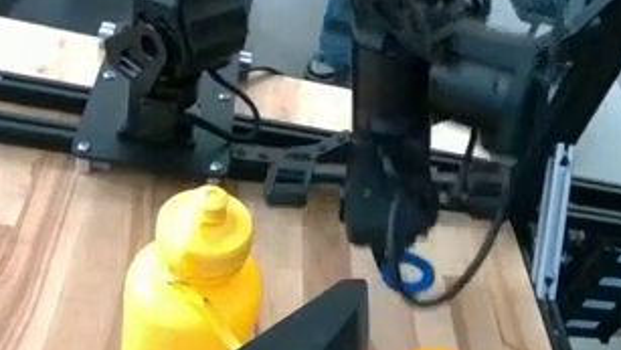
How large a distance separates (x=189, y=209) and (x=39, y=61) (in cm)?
42.2

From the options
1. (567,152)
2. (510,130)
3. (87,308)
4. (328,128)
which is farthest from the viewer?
(328,128)

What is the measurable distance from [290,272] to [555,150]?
28.1 centimetres

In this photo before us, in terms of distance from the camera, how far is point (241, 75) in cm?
74.9

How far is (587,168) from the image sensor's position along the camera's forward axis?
2.277 meters

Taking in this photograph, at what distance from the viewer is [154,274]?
1.189 feet

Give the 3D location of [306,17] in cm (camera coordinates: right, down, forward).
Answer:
(-0.3, -57.6, 248.5)

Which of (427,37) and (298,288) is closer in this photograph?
(427,37)

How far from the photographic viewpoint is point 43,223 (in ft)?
1.820

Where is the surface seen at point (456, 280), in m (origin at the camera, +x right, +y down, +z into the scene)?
(0.136, 0.099, 0.599)

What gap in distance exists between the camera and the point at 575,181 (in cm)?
72.8

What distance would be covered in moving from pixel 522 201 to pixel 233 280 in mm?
396

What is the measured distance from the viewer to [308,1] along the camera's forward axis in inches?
101.80

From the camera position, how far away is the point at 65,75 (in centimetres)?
69.1

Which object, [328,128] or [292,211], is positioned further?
[328,128]

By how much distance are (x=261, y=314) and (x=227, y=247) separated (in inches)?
8.18

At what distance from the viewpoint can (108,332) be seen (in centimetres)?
49.2
